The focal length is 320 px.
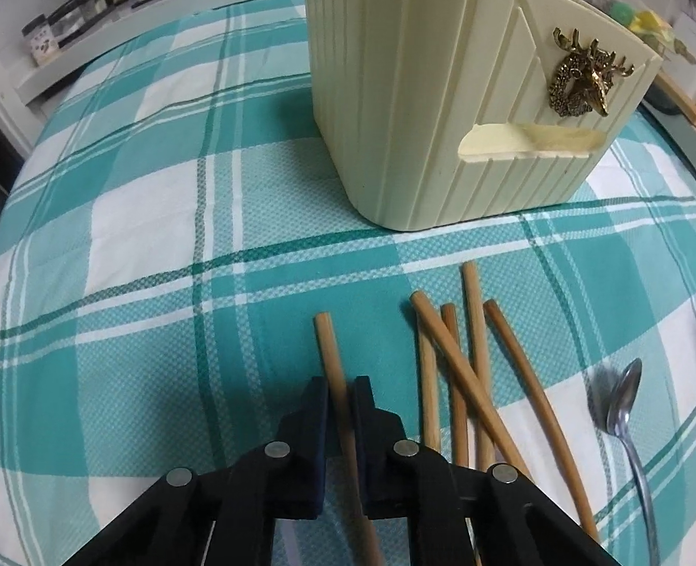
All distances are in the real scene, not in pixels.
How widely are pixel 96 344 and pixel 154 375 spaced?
44 millimetres

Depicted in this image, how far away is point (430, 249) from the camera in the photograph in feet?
0.494

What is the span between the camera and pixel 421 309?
4.93 inches

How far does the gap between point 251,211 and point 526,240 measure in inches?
5.81

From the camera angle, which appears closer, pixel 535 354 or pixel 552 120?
pixel 552 120

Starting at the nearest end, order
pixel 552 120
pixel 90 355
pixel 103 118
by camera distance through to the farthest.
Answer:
1. pixel 552 120
2. pixel 90 355
3. pixel 103 118

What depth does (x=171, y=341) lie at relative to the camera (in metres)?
0.128

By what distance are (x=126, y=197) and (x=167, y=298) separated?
8.9cm

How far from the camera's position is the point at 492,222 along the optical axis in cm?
15.8

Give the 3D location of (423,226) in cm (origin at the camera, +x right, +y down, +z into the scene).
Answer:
(3.7, -2.8, 15.0)

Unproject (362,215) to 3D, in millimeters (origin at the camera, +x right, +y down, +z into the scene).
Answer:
(7, -33, 154)

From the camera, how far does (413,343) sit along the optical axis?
0.130 metres

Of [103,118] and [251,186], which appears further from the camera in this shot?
[103,118]

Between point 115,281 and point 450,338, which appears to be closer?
point 450,338

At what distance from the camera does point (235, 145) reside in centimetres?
18.1

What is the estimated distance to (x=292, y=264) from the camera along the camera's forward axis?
0.476 feet

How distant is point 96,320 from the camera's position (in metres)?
0.130

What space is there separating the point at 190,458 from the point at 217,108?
9.04 inches

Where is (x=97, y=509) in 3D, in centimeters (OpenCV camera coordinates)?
(-12.1, 10.7, 8.8)

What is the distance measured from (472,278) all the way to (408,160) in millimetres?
62

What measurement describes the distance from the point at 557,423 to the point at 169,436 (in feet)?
0.559

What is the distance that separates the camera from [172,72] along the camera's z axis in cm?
24.3

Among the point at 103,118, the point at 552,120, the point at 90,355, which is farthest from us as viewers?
the point at 103,118
